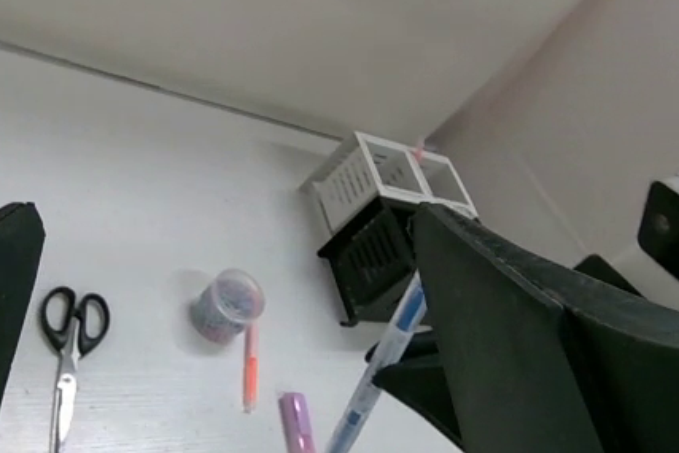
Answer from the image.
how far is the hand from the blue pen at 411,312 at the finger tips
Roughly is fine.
roughly 0.12 m
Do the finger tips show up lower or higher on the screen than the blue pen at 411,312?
higher
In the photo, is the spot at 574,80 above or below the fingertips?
above
